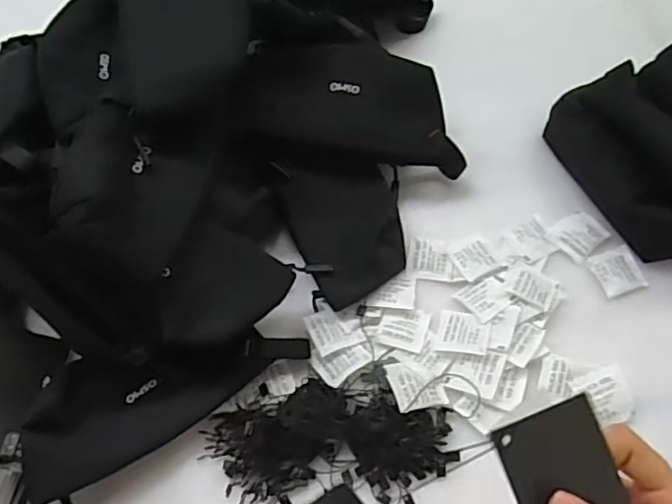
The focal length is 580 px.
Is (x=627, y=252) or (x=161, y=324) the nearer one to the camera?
(x=161, y=324)

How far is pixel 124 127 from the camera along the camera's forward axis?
0.442 meters

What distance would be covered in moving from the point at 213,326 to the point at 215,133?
0.520 ft

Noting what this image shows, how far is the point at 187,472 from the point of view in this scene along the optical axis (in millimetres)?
442

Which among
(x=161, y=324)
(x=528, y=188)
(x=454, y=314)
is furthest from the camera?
(x=528, y=188)

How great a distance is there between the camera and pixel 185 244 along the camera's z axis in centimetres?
43.7

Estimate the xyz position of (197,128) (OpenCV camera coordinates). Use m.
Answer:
(-0.112, -0.100, 0.469)

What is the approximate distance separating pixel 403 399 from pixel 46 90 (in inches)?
14.74

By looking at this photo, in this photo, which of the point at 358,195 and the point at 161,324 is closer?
the point at 161,324

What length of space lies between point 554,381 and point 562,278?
95mm

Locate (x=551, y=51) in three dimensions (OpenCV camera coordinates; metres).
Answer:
(0.242, -0.225, 0.651)

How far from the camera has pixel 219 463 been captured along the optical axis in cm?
44.4

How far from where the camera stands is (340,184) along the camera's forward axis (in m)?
0.534

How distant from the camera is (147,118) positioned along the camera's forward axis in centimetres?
45.1

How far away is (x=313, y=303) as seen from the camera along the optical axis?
0.497 metres

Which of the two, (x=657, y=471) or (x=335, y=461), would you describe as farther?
(x=335, y=461)

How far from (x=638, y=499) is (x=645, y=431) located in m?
0.180

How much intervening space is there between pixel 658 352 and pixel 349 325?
9.84 inches

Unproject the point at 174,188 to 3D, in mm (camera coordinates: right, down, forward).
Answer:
(-125, -49, 450)

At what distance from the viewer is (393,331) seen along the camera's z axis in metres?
0.480

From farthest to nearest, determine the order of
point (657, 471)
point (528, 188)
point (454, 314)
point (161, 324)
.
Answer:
point (528, 188) > point (454, 314) > point (161, 324) > point (657, 471)

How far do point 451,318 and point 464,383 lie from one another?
0.184ft

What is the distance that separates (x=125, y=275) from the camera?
0.413m
